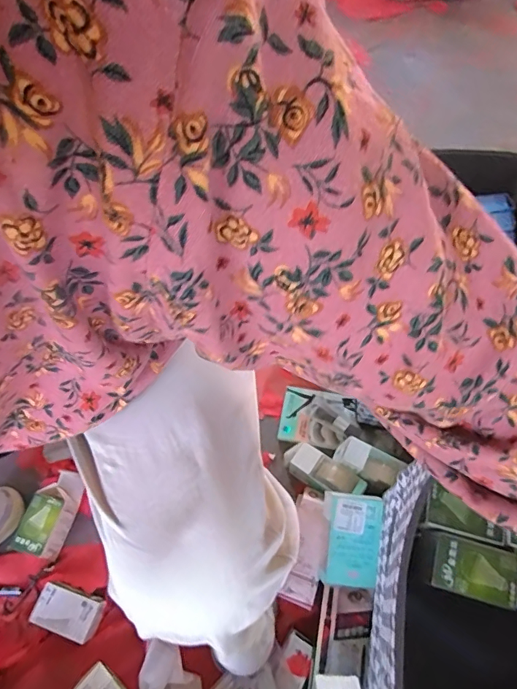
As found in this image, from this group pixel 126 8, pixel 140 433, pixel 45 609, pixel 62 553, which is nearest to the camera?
pixel 126 8

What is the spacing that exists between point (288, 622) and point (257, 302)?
22.77 inches

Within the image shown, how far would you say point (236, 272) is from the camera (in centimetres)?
16.7

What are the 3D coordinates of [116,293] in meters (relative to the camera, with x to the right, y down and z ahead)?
(-0.052, -0.019, 0.166)

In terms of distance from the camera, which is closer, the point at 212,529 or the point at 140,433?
the point at 212,529

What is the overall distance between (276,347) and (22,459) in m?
0.691

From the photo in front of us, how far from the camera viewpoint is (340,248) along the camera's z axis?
0.505 ft

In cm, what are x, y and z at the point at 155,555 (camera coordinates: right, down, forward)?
(-5.6, 11.6, 24.8)

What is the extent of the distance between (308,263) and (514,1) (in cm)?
163.4

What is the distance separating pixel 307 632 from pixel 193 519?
0.455 meters

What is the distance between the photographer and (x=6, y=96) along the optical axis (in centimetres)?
11.0

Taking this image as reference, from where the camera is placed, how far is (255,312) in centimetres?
18.8

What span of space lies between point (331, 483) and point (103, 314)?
0.532 meters

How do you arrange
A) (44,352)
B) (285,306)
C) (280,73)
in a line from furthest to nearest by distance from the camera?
1. (44,352)
2. (285,306)
3. (280,73)

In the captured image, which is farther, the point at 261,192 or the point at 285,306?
the point at 285,306

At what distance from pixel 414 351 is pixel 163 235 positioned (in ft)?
0.390

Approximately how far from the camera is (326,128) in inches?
5.03

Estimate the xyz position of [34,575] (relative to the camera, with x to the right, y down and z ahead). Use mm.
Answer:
(-330, 341, 665)

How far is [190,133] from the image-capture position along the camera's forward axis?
0.373ft

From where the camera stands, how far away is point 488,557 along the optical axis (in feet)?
1.453

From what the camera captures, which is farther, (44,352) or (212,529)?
(212,529)

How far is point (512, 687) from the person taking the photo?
0.423m

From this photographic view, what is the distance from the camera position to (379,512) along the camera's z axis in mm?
582
